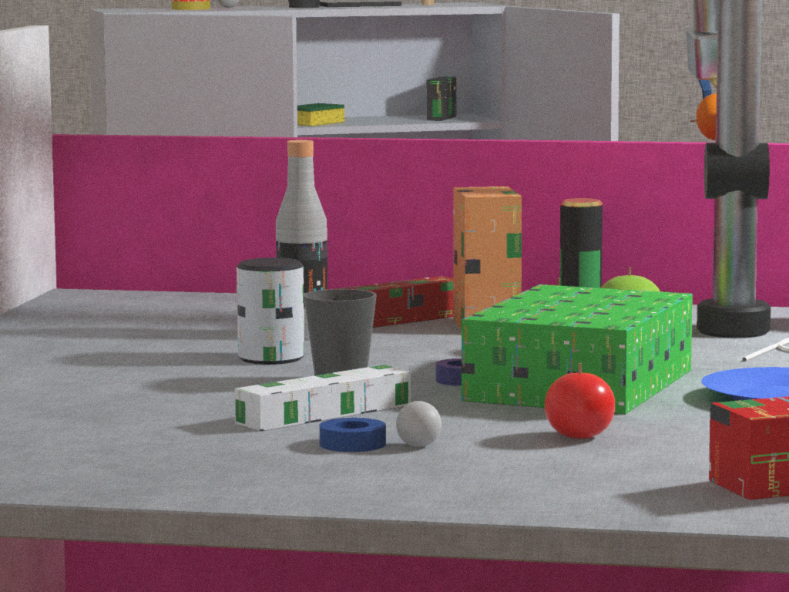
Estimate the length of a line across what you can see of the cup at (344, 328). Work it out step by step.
True size ≈ 6.7 cm
Opposite edges: (309, 334), (372, 325)
Apparent size = √((372 - 309)² + (334 - 325)²) = 64 px
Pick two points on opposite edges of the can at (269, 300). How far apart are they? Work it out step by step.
True size ≈ 11.9 cm
Opposite edges: (269, 257), (271, 364)
Apparent size = √((271 - 269)² + (364 - 257)²) = 107 px
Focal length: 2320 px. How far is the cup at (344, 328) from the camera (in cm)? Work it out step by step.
Distance = focal length · true size / apparent size = 2320 · 6.7 / 64 = 242.9 cm
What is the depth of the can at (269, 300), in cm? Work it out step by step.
Distance = focal length · true size / apparent size = 2320 · 11.9 / 107 = 258.0 cm
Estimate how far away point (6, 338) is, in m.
2.745
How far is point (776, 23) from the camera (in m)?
5.371
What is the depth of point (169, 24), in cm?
391.5
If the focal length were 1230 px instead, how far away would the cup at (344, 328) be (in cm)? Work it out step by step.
Distance = focal length · true size / apparent size = 1230 · 6.7 / 64 = 128.8 cm
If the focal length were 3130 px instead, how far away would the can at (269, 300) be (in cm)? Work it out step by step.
Distance = focal length · true size / apparent size = 3130 · 11.9 / 107 = 348.1 cm
